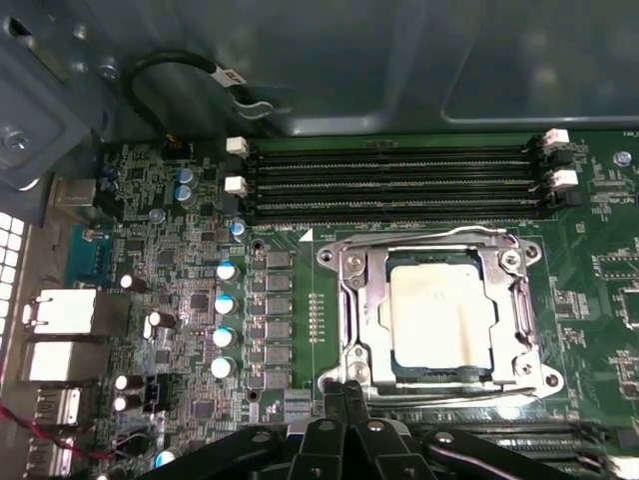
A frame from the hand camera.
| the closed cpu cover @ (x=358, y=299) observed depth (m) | 0.17 |
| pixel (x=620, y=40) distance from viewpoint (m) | 0.14 |
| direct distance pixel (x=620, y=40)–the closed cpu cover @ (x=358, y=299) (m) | 0.14 |
